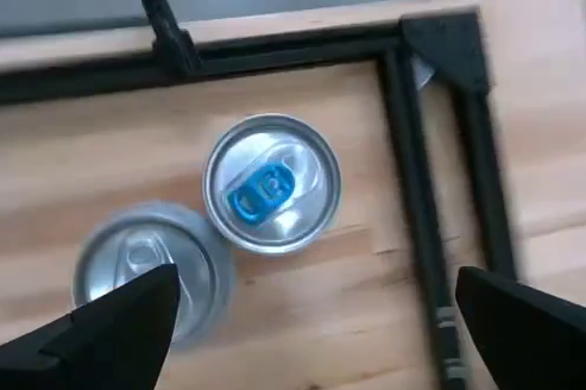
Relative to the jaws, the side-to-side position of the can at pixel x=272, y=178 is 1.8cm left.
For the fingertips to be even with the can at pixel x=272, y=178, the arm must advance 4.4cm.
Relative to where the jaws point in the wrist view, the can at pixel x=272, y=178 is 1.7cm up.
